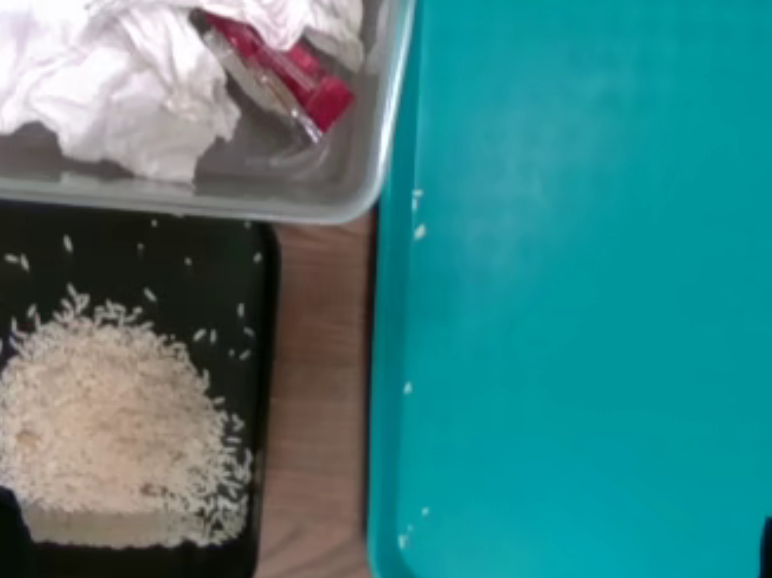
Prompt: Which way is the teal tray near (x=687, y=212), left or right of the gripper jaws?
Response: right

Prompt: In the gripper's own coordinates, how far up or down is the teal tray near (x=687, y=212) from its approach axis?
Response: 75 mm down

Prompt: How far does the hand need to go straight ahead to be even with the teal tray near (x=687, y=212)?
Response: 283 mm

